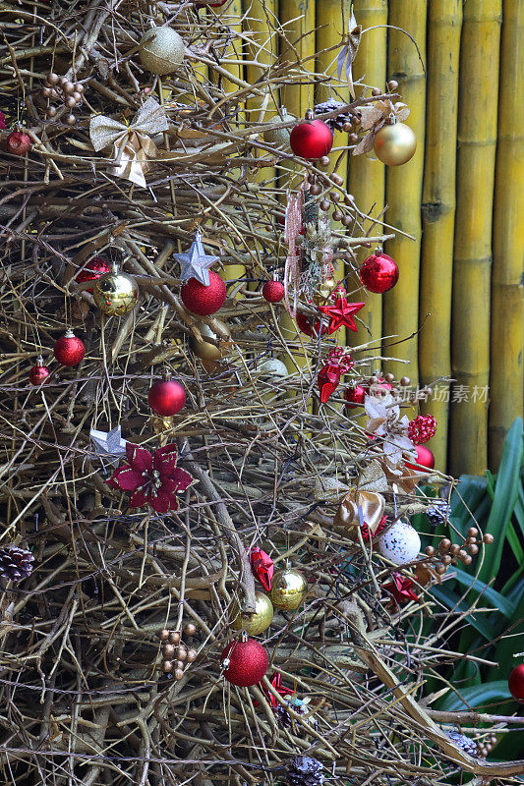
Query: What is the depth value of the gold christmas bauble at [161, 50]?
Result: 1796 mm
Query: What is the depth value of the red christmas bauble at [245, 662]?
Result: 1698 mm
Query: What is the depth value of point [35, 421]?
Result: 1913 mm
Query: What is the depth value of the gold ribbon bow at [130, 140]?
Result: 1749 mm
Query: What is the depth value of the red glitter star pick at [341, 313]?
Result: 2057 mm
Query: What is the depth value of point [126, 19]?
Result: 1877 mm
